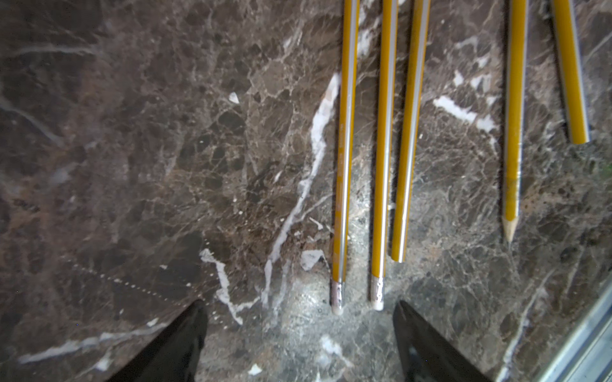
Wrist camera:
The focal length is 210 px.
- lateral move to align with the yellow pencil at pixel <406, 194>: Right 2 in
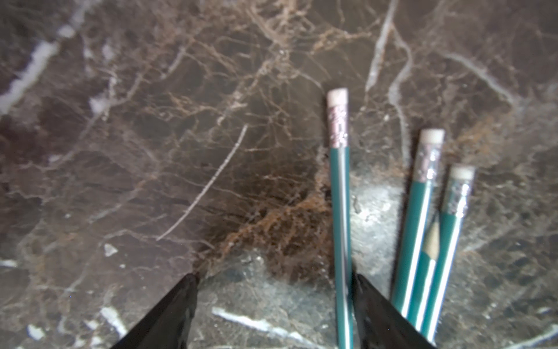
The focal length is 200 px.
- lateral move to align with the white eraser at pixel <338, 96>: Right 1 in
